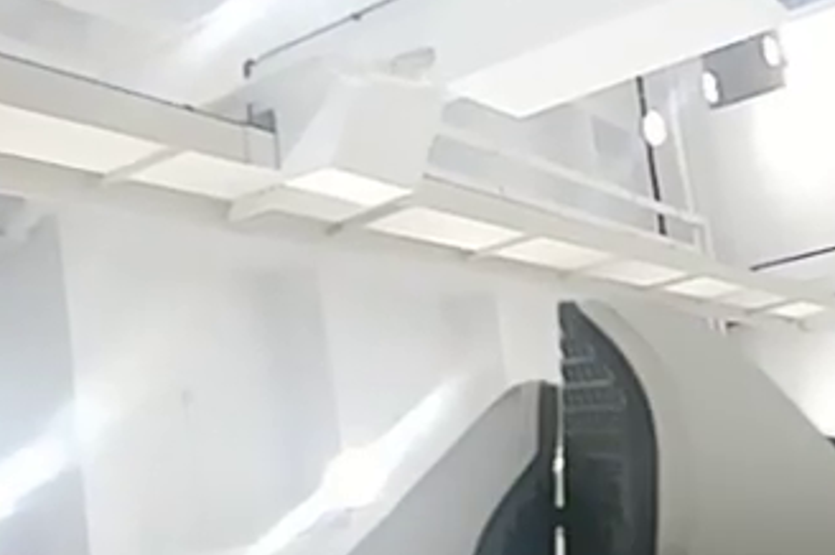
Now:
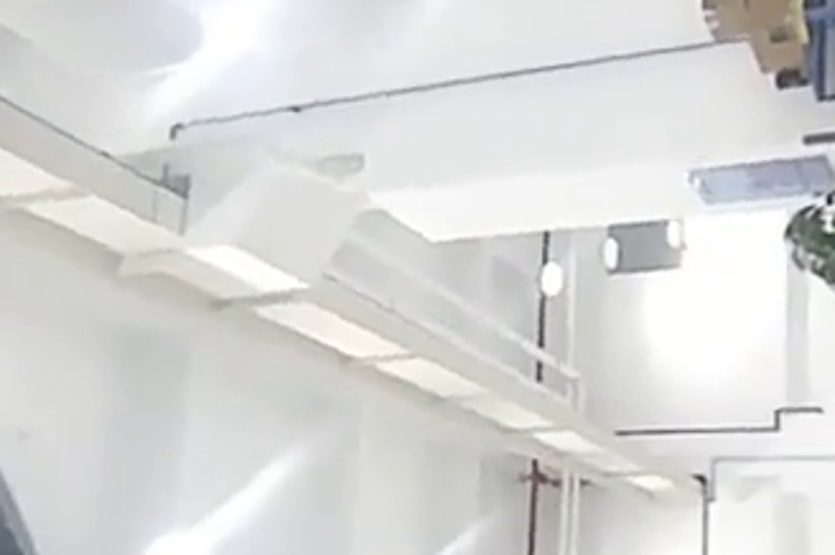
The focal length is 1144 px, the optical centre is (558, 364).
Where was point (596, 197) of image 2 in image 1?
[678, 29]
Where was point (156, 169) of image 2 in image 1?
[240, 110]
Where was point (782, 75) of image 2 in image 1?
out of view
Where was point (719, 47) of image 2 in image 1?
out of view
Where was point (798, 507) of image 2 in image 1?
out of view
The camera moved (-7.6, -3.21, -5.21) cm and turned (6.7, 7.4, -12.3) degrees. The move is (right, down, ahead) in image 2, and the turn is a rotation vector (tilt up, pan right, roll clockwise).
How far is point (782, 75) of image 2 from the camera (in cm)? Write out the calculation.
Match in image 1: out of view, so can't triangulate
Depth ≈ 571.4 cm
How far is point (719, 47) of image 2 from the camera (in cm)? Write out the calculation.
Match in image 1: out of view, so can't triangulate
Depth ≈ 595.7 cm
